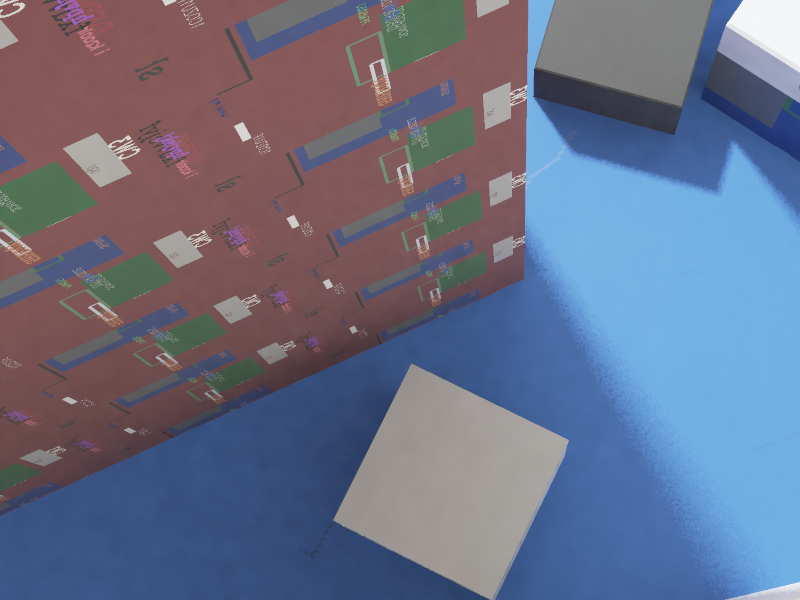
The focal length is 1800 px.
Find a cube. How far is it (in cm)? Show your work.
Location: (452, 482)
Edge pixels: (372, 441), (532, 521)
Size in the image = sqrt((532 - 372)**2 + (521 - 441)**2) = 179 px
Real size ~ 3.8 cm
Depth = focal length * real size / size in the image = 1800 * 3.8 / 179 = 38.2 cm
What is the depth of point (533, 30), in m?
0.433
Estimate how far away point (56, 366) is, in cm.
30.9
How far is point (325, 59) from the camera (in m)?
0.222
